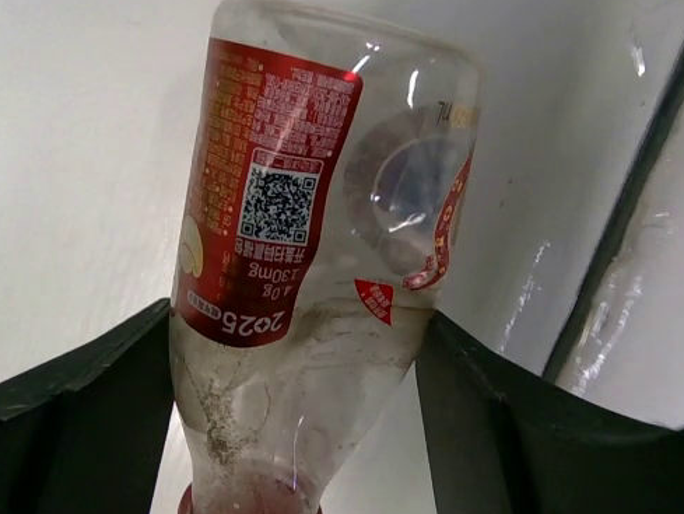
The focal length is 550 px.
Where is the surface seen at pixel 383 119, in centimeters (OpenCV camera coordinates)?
(0.9, -2.9, 11.8)

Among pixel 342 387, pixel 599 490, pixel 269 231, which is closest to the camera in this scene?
pixel 599 490

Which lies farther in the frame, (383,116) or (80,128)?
(80,128)

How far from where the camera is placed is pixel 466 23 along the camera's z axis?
6.52 inches

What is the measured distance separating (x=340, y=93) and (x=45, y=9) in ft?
0.390

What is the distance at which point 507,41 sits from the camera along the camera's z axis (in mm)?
166

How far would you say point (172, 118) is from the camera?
0.172 m

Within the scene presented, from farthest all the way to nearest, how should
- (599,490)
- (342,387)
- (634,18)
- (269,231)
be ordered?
(634,18) → (342,387) → (269,231) → (599,490)

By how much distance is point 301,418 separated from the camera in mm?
133

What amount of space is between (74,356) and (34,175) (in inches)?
4.01

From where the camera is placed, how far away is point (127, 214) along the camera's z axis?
17.8cm

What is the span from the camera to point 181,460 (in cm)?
19.5

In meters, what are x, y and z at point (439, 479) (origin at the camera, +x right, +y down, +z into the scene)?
(0.021, 0.047, 0.117)

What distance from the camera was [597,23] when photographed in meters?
0.165

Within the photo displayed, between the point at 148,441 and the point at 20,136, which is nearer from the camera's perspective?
the point at 148,441

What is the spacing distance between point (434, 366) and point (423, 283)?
0.020 metres

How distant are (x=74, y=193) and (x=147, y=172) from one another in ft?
0.085

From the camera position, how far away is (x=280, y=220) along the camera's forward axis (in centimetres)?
11.1

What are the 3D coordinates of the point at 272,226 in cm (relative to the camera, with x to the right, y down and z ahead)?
(-1.4, -0.6, 11.1)

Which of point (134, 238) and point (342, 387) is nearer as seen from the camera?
point (342, 387)

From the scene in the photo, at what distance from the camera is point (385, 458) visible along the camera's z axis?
0.634 feet

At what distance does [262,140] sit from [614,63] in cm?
12.1

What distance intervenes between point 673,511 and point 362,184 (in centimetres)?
8.4
